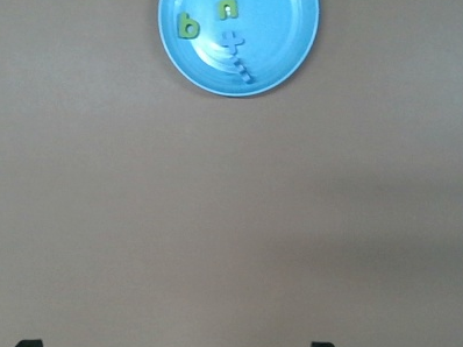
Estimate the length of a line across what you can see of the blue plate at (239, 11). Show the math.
Real size ≈ 20.0 cm
Edges: (158, 12), (318, 12)
Apparent size = 318 − 158 = 160 px
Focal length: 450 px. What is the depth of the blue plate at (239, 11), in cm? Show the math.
Depth = focal length × real size ÷ apparent size = 450 × 20.0 ÷ 160 = 56.2 cm
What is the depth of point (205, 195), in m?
0.626
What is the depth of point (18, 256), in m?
0.664
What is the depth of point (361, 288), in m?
0.631
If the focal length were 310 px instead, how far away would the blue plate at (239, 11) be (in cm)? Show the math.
Depth = focal length × real size ÷ apparent size = 310 × 20.0 ÷ 160 = 38.8 cm
